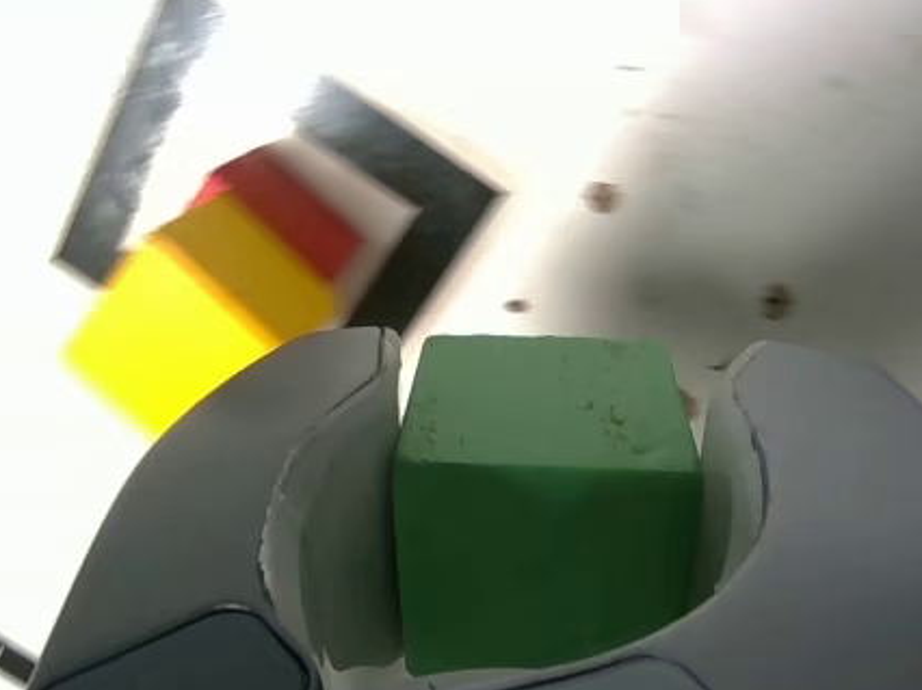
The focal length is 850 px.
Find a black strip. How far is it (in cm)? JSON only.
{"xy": [182, 24], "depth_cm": 22.8}
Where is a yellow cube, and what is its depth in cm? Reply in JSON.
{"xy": [213, 295], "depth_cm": 17.3}
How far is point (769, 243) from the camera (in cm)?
22.3
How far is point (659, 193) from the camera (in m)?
0.224
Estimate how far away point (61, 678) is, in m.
0.070
